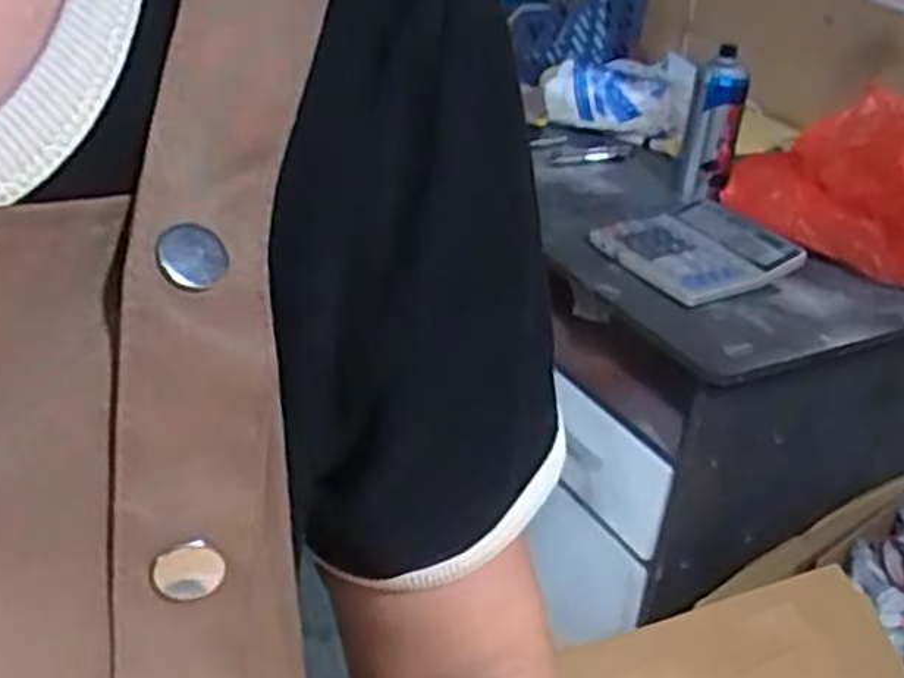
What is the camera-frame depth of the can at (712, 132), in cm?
121.2
